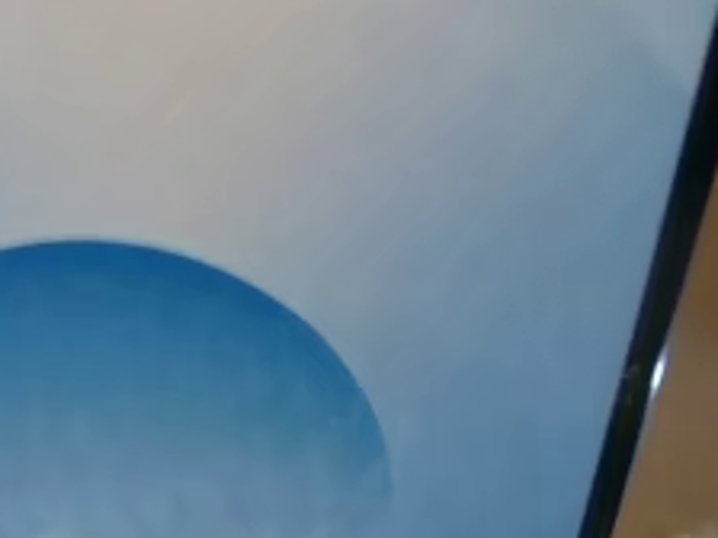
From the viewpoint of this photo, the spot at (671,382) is 39.1 inches away.
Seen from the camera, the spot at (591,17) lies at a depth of 2.8 inches.
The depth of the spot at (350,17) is 2.7 inches.
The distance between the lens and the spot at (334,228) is 2.8 inches.
